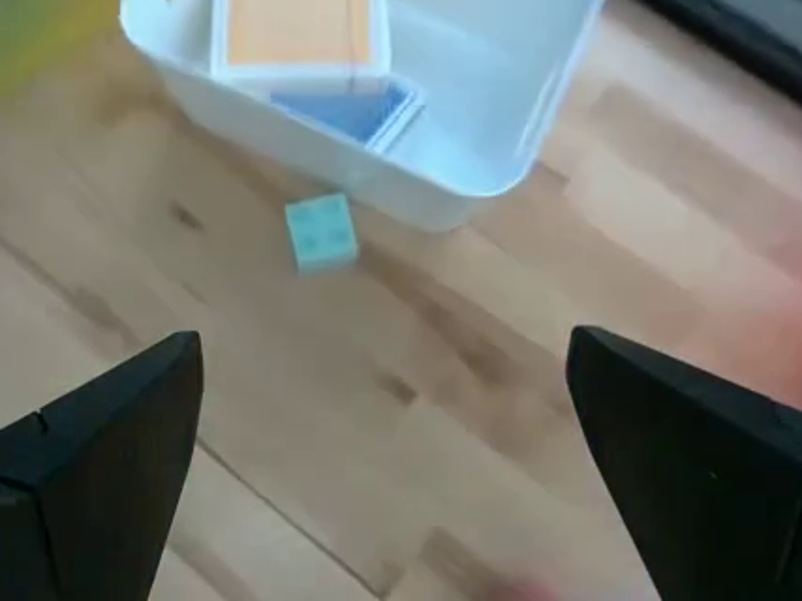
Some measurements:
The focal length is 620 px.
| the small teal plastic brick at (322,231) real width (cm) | 3 |
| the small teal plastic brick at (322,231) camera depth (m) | 0.31 |
